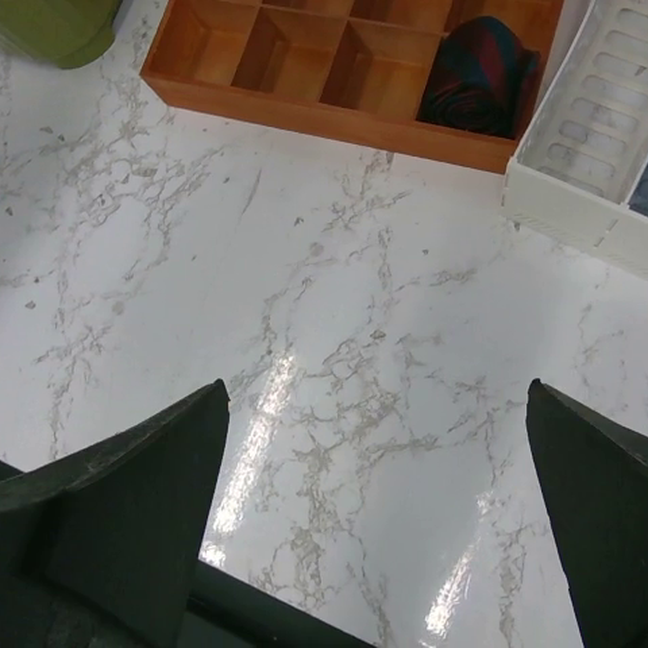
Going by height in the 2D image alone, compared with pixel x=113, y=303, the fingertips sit lower.
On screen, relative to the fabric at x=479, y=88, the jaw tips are lower.
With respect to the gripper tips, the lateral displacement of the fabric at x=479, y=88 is 3 in to the right.
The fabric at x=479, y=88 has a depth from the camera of 16 in.
